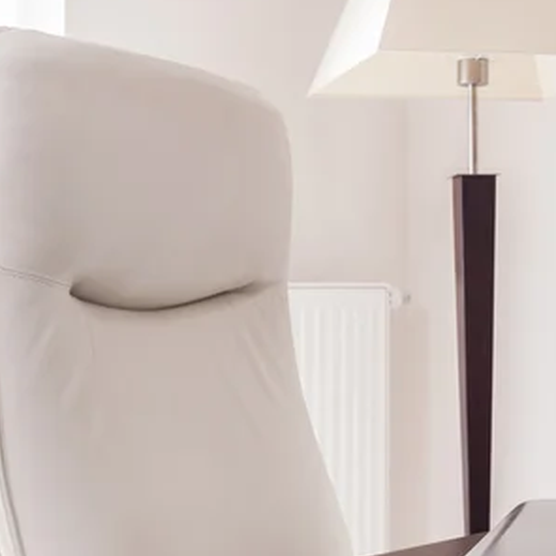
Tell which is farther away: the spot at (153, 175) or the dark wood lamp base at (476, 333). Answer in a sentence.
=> The dark wood lamp base at (476, 333) lies farther out.
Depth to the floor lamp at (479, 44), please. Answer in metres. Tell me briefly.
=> About 2.11 metres from the camera.
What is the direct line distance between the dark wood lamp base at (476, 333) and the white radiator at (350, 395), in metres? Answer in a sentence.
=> I'd say 0.32 metres.
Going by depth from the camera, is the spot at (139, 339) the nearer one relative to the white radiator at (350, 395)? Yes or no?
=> Yes.
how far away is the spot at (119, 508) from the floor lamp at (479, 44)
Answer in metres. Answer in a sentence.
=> The distance is about 0.82 metres.
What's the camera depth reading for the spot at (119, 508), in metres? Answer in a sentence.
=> The spot at (119, 508) sits about 1.45 metres away.
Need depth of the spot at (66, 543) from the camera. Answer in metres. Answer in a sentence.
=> It's roughly 1.42 metres from the lens.
